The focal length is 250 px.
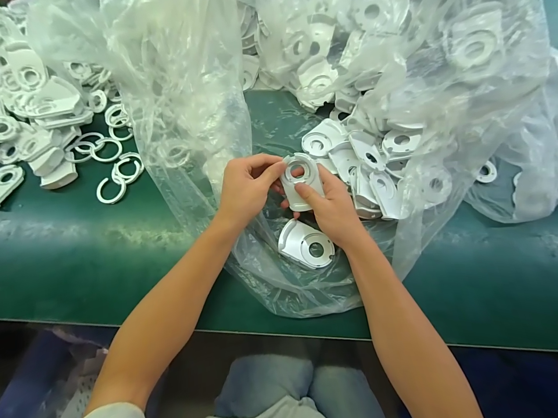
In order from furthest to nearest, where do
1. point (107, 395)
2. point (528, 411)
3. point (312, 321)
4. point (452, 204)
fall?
point (528, 411)
point (452, 204)
point (312, 321)
point (107, 395)

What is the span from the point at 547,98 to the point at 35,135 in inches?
35.86

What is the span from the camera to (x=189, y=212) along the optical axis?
0.40 metres

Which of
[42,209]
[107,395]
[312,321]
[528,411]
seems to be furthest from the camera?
[528,411]

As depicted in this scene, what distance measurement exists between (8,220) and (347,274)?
0.58 metres

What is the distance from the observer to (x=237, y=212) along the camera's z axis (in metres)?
0.33

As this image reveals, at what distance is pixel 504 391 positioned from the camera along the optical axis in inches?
39.76

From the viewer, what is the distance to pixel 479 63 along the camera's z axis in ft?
1.24

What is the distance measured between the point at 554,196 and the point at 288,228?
40.3 cm

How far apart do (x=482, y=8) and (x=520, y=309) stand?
1.413ft

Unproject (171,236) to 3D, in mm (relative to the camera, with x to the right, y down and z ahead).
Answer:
(-173, 44, 405)

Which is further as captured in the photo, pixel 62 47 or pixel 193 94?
pixel 62 47

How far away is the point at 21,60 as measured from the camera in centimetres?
48.0

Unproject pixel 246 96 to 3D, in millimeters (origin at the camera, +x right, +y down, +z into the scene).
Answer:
(-66, -229, 513)

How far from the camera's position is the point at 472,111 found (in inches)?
16.78

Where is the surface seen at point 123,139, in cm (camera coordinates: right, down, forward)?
(-29.7, -13.4, 48.5)

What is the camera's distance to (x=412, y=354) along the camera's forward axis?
29.4 cm

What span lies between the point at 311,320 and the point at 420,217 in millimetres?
222

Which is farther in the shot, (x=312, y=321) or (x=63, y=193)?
(x=63, y=193)

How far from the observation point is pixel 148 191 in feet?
1.45

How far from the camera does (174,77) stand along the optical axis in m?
0.42

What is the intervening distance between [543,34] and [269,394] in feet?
2.12

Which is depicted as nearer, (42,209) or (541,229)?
(541,229)
